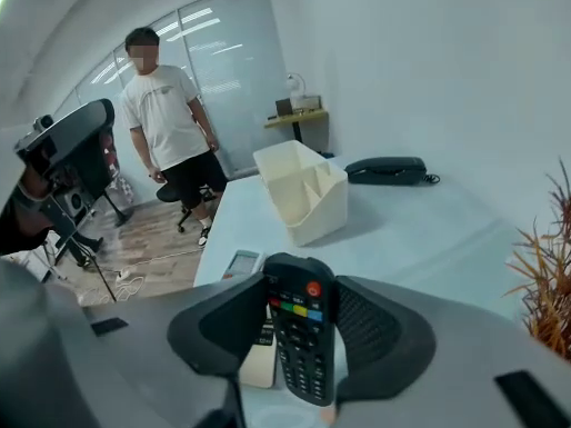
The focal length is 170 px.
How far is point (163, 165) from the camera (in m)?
0.930
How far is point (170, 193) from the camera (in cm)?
134.5
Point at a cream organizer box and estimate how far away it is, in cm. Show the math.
Position in the image: (301, 189)
Opposite edges: (272, 202), (342, 169)
Size in pixels = √((342 − 272)² + (202 − 169)²) = 77 px
Actual size ≈ 13.7 cm
Depth = focal length × actual size ÷ size in pixels = 170 × 13.7 ÷ 77 = 30.2 cm
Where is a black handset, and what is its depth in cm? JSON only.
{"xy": [389, 170], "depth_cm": 36.2}
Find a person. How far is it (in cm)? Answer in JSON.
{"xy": [170, 125], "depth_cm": 85.1}
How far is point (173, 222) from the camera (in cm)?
173.7
